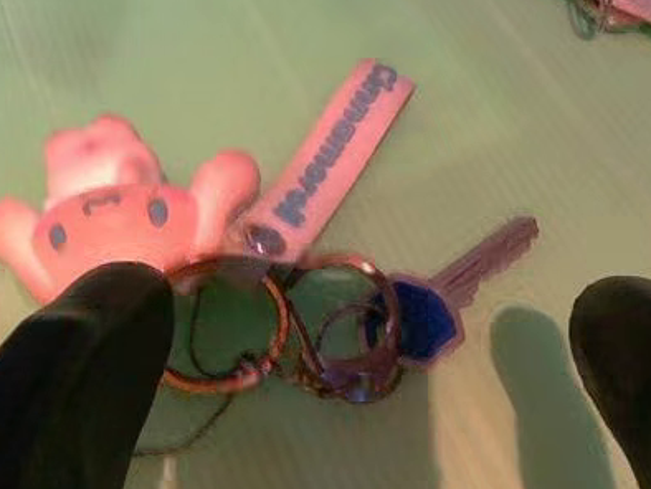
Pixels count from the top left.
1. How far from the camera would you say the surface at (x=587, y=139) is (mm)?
175
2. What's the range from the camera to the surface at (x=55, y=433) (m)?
0.064
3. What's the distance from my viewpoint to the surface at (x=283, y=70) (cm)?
18.1
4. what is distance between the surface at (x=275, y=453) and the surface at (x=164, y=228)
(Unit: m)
0.049
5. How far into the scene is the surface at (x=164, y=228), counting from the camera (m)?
0.129
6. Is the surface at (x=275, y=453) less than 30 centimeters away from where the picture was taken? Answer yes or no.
Yes.
